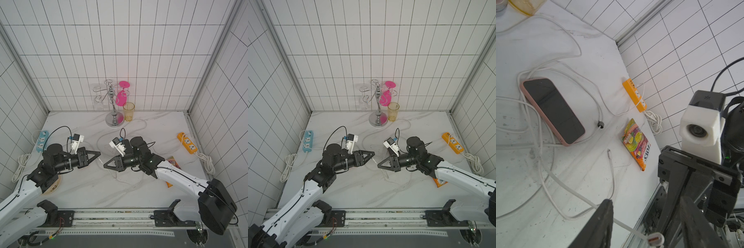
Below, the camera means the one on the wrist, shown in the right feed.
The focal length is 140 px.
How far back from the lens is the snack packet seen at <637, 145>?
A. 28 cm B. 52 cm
B. 52 cm
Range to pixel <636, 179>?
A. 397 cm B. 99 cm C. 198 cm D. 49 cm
D. 49 cm
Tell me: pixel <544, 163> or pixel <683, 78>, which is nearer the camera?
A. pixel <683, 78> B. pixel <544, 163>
B. pixel <544, 163>
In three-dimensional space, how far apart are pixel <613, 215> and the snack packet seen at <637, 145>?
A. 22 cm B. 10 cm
A. 22 cm
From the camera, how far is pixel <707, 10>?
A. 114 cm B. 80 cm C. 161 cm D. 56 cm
D. 56 cm
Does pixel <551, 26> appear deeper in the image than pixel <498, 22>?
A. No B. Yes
B. Yes
